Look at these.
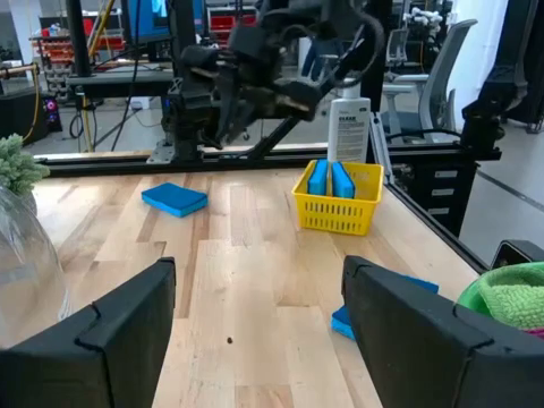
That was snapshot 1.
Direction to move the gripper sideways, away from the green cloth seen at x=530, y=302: left.
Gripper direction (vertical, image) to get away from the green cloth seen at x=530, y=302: up.
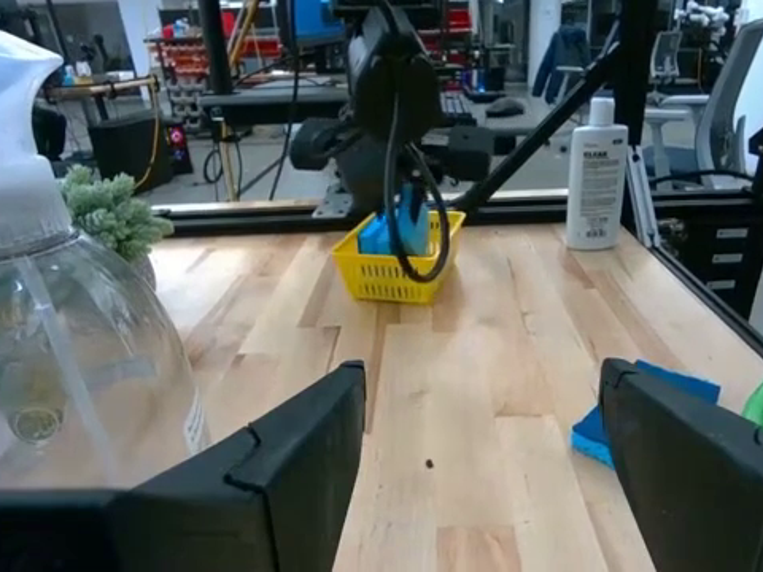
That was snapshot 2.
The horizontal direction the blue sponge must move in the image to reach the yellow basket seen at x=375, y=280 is left.
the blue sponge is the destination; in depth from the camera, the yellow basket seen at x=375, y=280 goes closer
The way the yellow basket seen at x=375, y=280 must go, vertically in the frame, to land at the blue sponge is down.
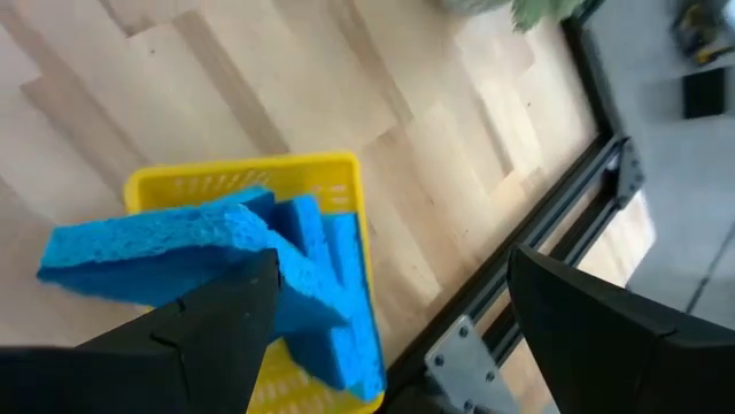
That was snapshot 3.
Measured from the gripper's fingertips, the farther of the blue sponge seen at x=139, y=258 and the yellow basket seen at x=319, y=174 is the yellow basket.
